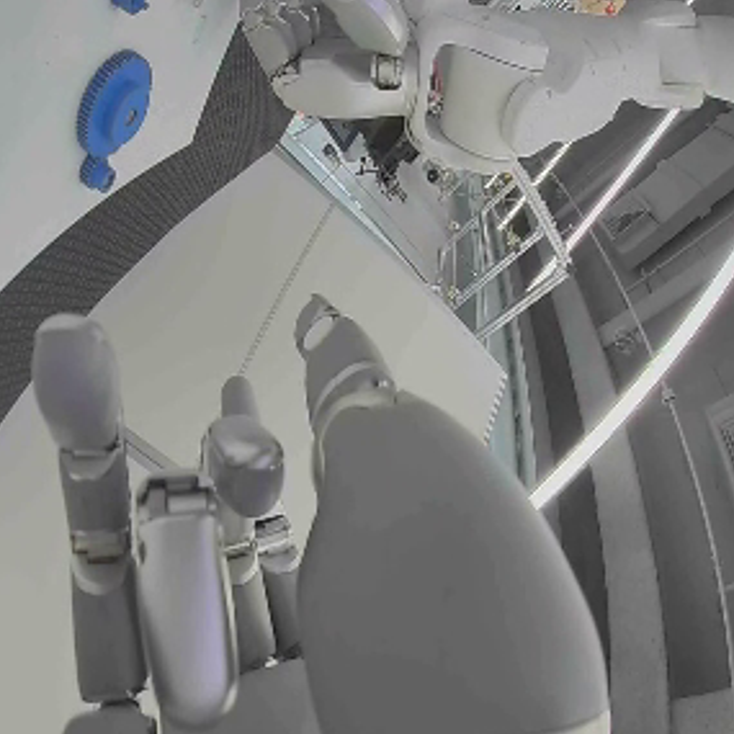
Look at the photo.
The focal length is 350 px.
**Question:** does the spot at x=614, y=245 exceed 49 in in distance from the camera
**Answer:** Yes.

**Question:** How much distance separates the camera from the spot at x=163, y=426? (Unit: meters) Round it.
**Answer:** 0.88 m.

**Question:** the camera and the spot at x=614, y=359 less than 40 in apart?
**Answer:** No.

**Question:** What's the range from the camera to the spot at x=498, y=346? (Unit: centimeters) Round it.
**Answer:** 265 cm.

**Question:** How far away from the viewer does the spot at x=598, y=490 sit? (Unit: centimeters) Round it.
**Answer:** 190 cm.

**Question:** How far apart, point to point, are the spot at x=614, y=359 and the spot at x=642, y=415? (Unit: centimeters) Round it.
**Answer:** 49 cm.

